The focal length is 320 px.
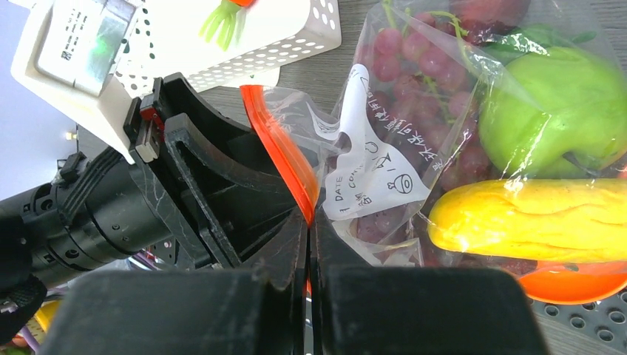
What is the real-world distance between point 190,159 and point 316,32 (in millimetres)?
170

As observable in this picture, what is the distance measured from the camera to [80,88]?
0.130m

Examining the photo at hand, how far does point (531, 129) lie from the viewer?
19.3 cm

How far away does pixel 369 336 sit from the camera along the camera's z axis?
1.19 inches

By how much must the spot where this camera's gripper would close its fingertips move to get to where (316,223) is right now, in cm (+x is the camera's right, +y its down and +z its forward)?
(0.4, 0.0, -3.2)

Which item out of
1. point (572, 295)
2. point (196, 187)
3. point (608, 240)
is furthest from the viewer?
point (572, 295)

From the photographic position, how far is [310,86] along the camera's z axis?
33.4 centimetres

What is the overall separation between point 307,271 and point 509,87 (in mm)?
189

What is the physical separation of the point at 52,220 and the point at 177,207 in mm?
67

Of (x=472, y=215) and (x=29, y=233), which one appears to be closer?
(x=29, y=233)

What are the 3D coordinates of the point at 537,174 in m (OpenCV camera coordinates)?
(0.136, -0.002, 0.194)

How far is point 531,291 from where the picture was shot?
23.2 cm

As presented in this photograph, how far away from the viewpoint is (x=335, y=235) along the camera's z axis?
4.16 inches

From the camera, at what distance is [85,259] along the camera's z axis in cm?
17.2

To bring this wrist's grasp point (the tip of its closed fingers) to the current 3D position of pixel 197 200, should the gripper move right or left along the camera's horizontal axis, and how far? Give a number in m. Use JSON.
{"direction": "left", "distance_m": 0.052}

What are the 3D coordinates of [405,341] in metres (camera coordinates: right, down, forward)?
(0.009, 0.015, 0.030)

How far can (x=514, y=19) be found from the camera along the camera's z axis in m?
0.236

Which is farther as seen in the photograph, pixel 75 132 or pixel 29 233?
pixel 75 132

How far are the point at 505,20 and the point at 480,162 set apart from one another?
112mm

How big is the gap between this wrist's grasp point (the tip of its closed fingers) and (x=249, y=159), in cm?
8.1

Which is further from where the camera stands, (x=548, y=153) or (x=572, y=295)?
(x=572, y=295)

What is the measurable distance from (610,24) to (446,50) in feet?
0.330

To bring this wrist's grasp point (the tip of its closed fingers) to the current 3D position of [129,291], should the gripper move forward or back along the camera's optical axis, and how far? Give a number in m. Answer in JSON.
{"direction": "back", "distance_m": 0.116}

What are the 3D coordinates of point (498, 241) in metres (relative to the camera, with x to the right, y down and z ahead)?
(0.110, 0.038, 0.190)

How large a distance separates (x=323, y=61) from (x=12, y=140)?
0.655m

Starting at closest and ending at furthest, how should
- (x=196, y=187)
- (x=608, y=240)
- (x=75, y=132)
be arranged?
(x=196, y=187) < (x=608, y=240) < (x=75, y=132)

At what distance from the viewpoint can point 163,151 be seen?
155 millimetres
